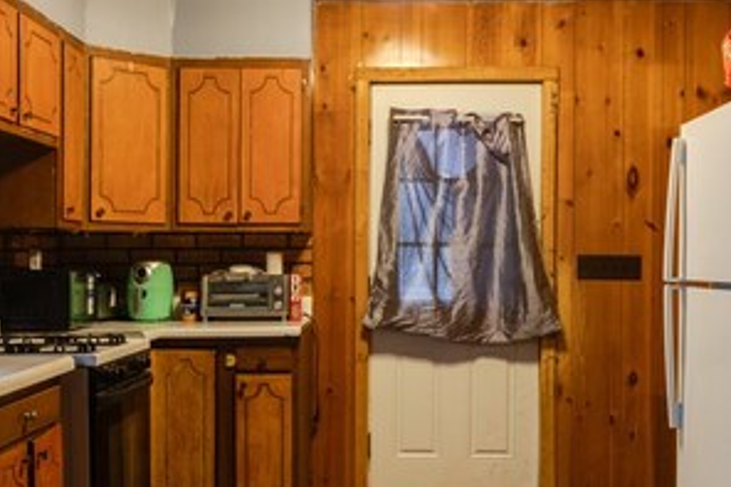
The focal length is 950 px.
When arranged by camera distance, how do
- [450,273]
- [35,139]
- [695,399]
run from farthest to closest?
[450,273] → [35,139] → [695,399]

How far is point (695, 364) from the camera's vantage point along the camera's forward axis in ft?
8.80

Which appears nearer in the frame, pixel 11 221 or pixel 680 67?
pixel 11 221

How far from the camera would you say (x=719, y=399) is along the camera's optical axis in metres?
2.49

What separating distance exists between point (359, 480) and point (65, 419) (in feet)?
6.49

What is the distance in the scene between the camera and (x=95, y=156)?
3.90 meters

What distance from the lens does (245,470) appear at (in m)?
3.86

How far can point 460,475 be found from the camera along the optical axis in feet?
14.8

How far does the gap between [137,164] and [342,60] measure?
44.1 inches

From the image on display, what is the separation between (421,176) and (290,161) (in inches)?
26.6

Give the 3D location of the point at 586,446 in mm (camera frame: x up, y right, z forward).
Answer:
(-938, 1020, 4388)

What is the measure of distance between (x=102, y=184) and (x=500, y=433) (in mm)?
2149

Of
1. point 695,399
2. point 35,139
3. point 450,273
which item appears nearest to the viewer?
point 695,399

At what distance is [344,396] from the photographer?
14.7 feet

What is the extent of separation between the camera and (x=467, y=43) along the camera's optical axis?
178 inches

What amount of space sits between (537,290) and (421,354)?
62cm

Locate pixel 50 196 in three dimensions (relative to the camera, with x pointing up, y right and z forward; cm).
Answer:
(18, -119, 361)

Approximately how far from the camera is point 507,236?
444 centimetres

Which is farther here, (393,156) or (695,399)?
(393,156)

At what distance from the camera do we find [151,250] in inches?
173

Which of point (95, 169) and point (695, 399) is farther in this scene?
point (95, 169)

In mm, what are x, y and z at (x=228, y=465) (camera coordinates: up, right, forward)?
(-910, -561, 3852)

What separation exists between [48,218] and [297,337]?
1084mm
